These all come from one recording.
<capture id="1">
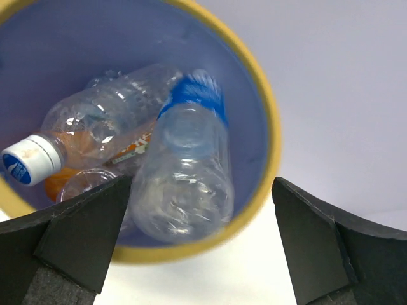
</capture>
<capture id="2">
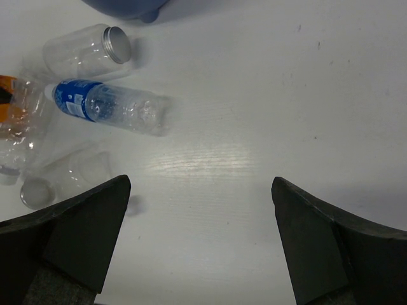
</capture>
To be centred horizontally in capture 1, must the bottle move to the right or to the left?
right
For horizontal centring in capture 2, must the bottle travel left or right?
right
